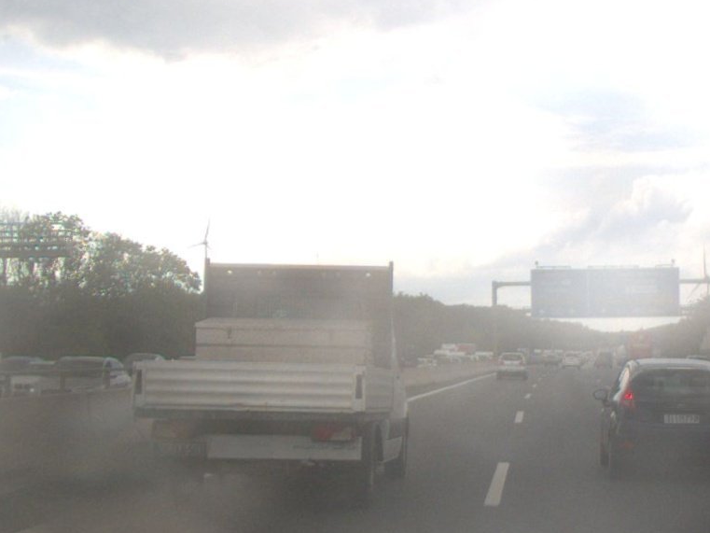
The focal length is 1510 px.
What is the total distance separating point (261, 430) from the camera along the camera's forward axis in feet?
39.3

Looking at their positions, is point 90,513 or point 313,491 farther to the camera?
point 90,513

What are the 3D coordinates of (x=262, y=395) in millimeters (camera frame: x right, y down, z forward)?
(-709, 958, 11868)

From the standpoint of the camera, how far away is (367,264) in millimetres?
14658

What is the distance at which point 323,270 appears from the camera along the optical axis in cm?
1467

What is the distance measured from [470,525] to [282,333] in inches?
94.7

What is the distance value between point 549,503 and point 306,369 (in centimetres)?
337

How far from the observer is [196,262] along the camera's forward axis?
14725mm

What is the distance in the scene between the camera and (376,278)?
1465 centimetres

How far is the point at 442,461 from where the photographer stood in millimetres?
21364

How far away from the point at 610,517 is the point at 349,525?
9.22 ft

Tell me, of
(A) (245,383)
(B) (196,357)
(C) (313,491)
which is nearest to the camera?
(A) (245,383)

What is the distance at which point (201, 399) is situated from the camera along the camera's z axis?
11.9 meters

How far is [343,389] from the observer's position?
1185 centimetres

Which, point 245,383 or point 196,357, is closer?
point 245,383

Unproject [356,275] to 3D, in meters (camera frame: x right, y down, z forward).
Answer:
(0.03, 0.09, 14.66)

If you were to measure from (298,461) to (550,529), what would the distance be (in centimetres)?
247

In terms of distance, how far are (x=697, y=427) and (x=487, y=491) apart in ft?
8.05

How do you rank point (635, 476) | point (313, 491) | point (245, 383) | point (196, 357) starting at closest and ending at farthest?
point (245, 383) → point (313, 491) → point (196, 357) → point (635, 476)

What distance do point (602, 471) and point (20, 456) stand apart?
7.25 meters

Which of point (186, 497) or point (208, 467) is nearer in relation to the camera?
point (208, 467)

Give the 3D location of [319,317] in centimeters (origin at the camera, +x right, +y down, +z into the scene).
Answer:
(-33, 47, 1455)

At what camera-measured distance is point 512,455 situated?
22.5 meters
